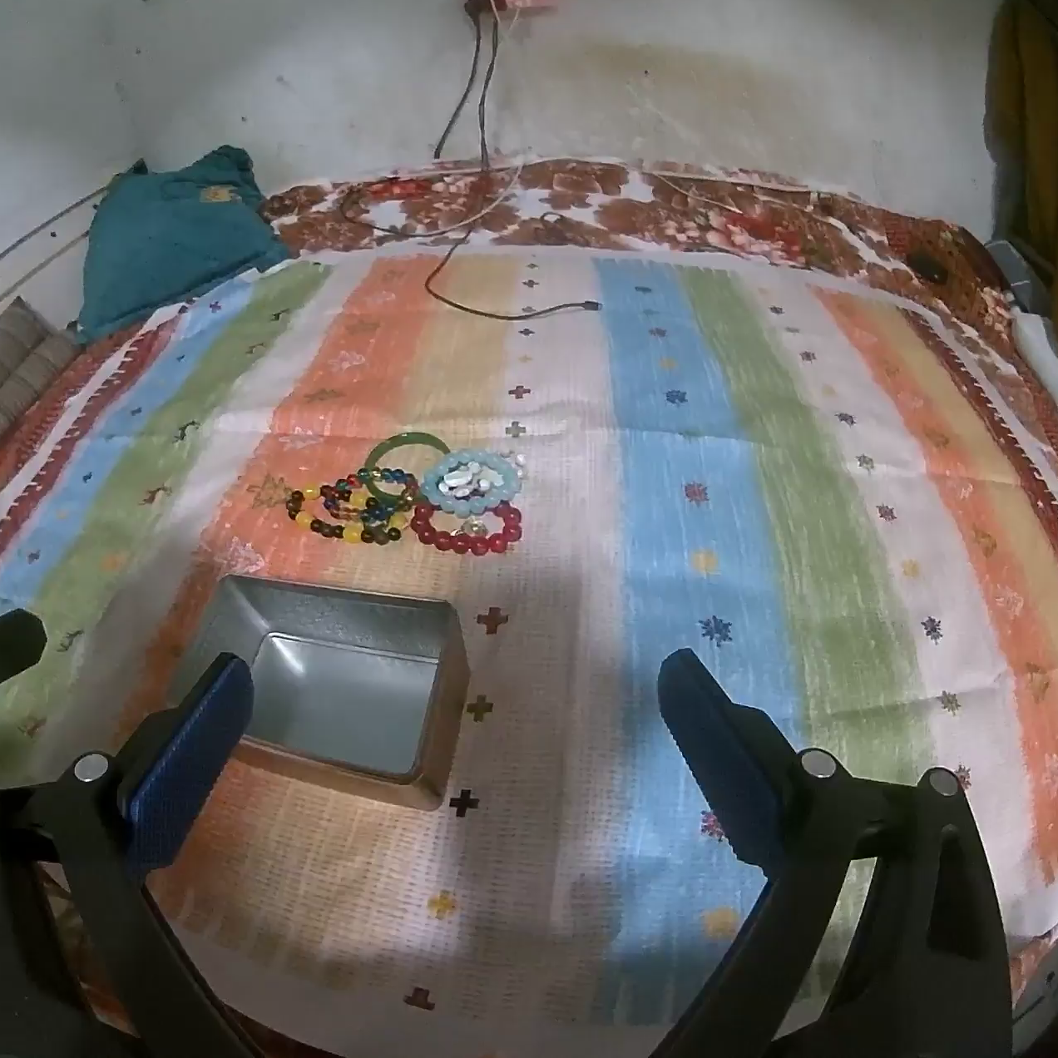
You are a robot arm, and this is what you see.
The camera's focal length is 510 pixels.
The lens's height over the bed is 10.8 inches.
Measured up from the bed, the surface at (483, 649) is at 0.0 inches.
